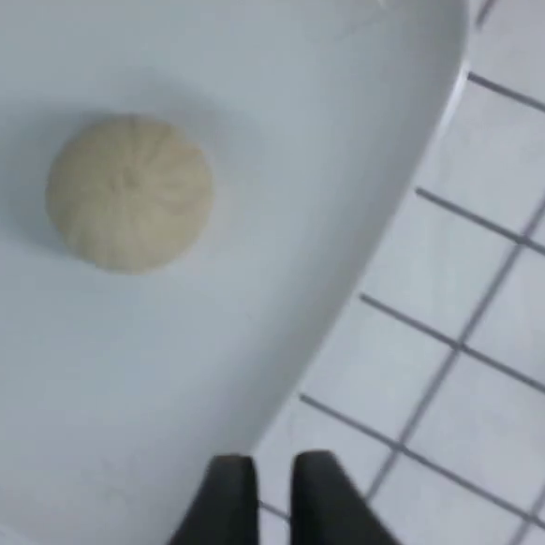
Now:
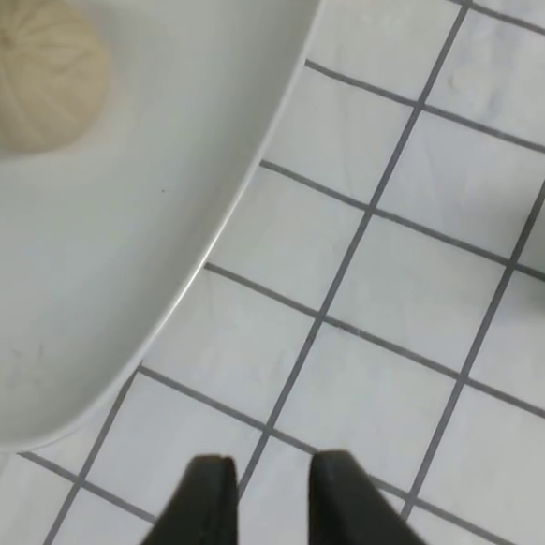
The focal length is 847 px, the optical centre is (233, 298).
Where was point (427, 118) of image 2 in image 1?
[529, 255]
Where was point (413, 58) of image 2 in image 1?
[522, 187]
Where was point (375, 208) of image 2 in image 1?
[463, 345]
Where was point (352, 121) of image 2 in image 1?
[449, 248]
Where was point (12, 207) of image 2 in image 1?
[103, 319]
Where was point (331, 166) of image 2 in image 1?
[423, 295]
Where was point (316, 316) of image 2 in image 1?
[394, 447]
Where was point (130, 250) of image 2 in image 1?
[219, 374]
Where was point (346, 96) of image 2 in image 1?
[445, 220]
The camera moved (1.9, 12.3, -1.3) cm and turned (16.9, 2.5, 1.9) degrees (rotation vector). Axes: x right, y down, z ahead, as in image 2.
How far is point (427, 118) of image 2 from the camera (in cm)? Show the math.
Match in image 1: (529, 255)
Lens distortion: small
Corrected for the turn = (529, 255) rotated by (-16.9, -2.5, -1.9) degrees = (498, 498)
Disparity in y = 498 - 118 = 380 px
Pixels from centre = 498 - 298 = 200 px
Depth = (focal length · move down - pixels from centre · move ahead) / disparity = (847 · 12.3 - 200 · (-1.3)) / 380 = (10418.1 - (-260)) / 380 = 10678.1 / 380 = 28.1 cm
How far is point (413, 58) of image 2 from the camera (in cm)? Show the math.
Match in image 1: (522, 187)
Lens distortion: small
Corrected for the turn = (522, 187) rotated by (-16.9, -2.5, -1.9) degrees = (482, 430)
Disparity in y = 430 - 58 = 372 px
Pixels from centre = 430 - 298 = 132 px
Depth = (focal length · move down - pixels from centre · move ahead) / disparity = (847 · 12.3 - 132 · (-1.3)) / 372 = (10418.1 - (-171.6)) / 372 = 10589.7 / 372 = 28.5 cm
